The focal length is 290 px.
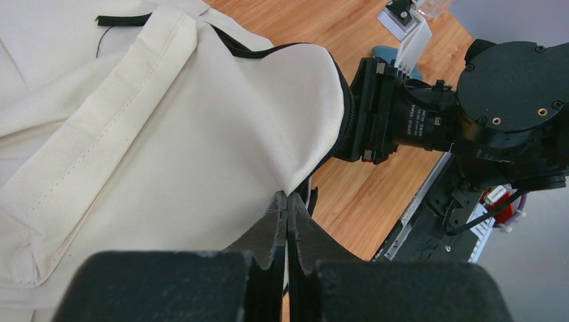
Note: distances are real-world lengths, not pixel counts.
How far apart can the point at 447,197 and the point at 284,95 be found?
346mm

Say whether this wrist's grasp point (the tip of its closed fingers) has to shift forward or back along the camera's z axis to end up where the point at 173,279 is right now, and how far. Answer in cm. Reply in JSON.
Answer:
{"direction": "back", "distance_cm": 11.8}

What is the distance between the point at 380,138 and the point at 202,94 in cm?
16.2

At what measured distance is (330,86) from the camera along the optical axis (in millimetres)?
163

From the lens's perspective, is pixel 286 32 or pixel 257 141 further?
pixel 286 32

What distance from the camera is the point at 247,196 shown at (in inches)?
6.62

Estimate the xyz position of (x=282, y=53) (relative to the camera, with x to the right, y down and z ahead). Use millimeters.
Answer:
(-5, -75, 196)

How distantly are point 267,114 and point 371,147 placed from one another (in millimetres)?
141

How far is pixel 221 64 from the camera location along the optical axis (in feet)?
0.756

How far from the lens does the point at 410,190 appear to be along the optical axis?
1.353 ft

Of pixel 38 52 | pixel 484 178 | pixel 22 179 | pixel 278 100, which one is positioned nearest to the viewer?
pixel 278 100

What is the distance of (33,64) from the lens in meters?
0.278

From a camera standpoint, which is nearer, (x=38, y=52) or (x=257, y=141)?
(x=257, y=141)

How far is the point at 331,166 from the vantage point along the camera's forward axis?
0.382 meters

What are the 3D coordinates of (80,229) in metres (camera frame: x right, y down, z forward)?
(-0.172, 0.054, 0.236)

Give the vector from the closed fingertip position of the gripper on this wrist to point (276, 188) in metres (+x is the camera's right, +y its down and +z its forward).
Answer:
(-0.005, -0.005, -0.002)

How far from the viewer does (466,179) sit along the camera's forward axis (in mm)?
428

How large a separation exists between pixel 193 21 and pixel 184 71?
4.6cm

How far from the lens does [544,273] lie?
1.469ft

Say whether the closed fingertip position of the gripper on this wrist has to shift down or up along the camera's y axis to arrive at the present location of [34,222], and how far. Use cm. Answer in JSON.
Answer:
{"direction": "down", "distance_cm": 2.7}

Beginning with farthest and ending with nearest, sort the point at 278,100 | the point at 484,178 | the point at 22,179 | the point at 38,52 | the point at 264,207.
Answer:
the point at 484,178 > the point at 38,52 > the point at 22,179 > the point at 278,100 > the point at 264,207

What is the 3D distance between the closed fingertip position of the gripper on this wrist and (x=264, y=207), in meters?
0.014

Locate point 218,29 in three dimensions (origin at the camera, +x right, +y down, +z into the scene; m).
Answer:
(-0.078, -0.147, 0.315)

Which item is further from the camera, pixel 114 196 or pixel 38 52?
pixel 38 52

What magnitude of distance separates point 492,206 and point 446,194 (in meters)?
0.113

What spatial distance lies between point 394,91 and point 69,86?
0.304 metres

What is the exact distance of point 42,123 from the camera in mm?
263
